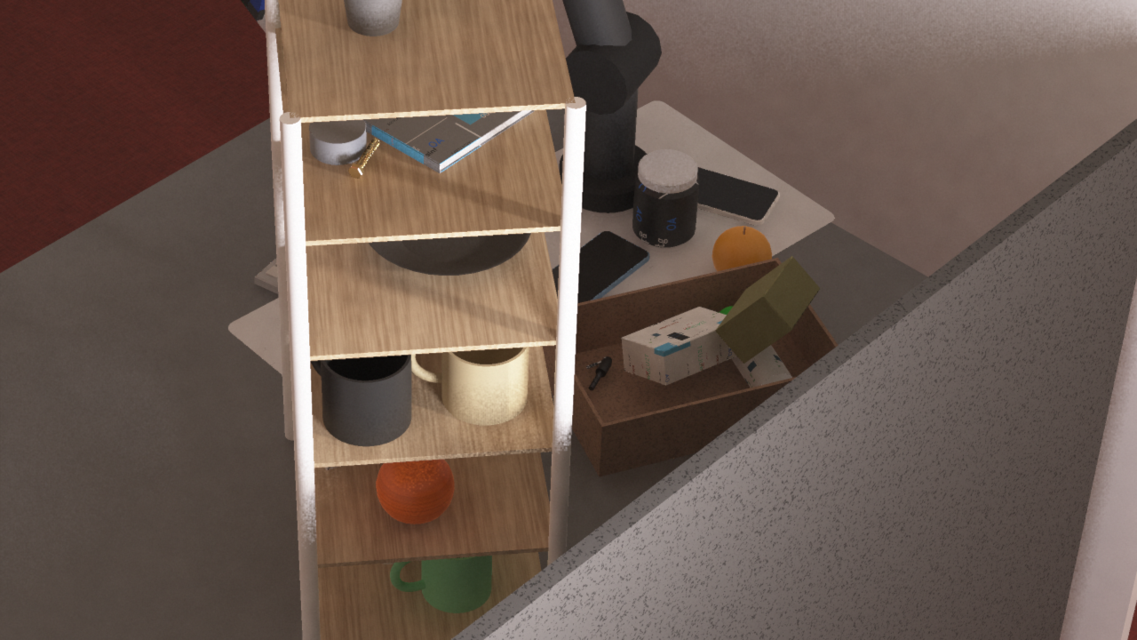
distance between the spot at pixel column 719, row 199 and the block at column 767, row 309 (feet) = 1.3
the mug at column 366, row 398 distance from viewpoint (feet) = 8.7
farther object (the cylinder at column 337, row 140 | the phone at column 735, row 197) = phone
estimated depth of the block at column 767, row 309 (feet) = 10.1
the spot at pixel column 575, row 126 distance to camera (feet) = 8.0
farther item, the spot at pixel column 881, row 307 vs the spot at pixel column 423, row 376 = spot at pixel column 881, row 307
